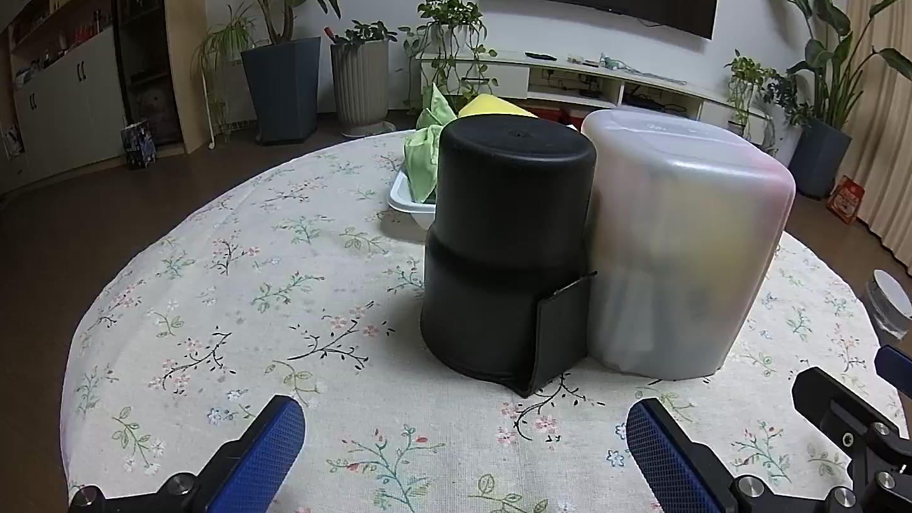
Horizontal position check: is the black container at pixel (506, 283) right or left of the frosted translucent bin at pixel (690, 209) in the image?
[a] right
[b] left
b
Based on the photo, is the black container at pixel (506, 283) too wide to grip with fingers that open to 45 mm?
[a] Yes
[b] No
a
